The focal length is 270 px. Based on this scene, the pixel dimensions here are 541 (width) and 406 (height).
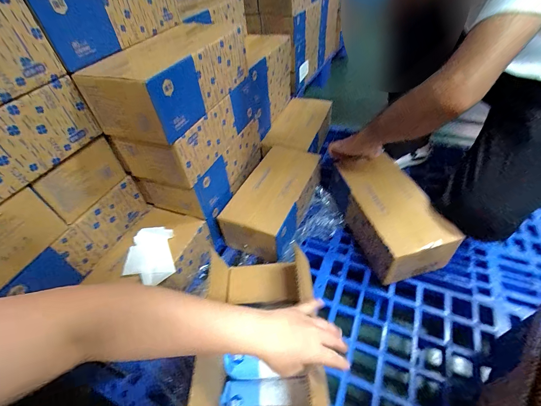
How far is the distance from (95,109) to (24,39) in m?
0.132

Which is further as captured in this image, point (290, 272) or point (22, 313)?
point (290, 272)

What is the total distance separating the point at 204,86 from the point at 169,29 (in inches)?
9.19

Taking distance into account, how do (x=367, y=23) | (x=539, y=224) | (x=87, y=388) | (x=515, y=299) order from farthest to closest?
(x=367, y=23) > (x=539, y=224) > (x=515, y=299) > (x=87, y=388)

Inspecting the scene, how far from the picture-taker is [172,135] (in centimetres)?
49.9

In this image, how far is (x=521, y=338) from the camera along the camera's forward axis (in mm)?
448

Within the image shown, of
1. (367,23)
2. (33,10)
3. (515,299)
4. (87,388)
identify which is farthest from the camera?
(367,23)

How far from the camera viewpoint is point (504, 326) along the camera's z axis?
55.2 centimetres

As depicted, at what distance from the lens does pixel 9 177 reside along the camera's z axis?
16.53 inches

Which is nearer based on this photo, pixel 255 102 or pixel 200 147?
pixel 200 147

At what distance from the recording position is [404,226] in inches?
24.23

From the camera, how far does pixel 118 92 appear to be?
45.4 centimetres

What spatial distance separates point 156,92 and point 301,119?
24.31 inches

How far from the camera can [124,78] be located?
429 millimetres

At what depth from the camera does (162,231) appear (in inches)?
25.12

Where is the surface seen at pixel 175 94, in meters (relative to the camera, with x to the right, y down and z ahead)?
(-0.168, -0.193, 0.479)

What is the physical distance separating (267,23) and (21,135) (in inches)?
47.06

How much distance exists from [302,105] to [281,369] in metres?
0.889

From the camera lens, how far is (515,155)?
1.797ft

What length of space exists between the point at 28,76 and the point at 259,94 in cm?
54.1

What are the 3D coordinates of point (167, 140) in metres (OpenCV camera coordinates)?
(-0.190, -0.115, 0.497)

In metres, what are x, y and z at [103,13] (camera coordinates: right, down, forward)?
(-0.305, -0.345, 0.492)
